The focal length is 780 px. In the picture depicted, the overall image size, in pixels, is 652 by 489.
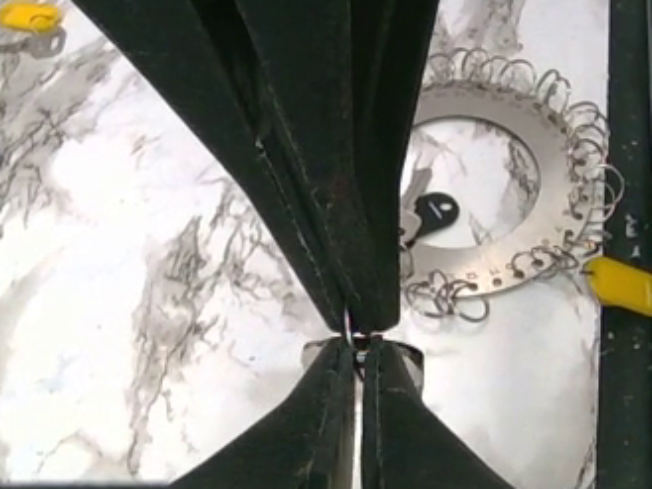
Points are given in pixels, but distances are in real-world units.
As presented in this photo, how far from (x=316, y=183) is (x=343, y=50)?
0.081ft

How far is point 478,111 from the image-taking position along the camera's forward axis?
0.421m

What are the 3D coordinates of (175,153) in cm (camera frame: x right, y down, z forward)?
(-8.3, -5.1, 44.2)

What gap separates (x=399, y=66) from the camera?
14.8 cm

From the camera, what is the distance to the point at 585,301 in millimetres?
351

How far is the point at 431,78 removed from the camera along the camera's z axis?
44.4 cm

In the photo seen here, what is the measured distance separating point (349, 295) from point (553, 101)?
316mm

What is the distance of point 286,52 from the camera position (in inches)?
4.11

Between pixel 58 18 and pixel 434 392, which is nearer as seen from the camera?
pixel 434 392

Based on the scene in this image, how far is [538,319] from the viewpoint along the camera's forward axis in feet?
1.148

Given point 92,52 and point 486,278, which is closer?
point 486,278

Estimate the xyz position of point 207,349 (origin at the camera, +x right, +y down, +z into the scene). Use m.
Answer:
(-0.055, 0.049, 0.369)

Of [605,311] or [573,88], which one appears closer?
[605,311]

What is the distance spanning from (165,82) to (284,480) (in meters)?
0.060

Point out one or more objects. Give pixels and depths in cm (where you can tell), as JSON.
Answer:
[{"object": "black-headed key", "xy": [434, 210], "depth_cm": 39.0}, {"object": "jagged grey keyring", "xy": [545, 250]}]

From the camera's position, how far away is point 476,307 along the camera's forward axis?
0.358m

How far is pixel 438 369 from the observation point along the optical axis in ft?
1.128

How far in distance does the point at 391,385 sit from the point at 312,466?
34 millimetres
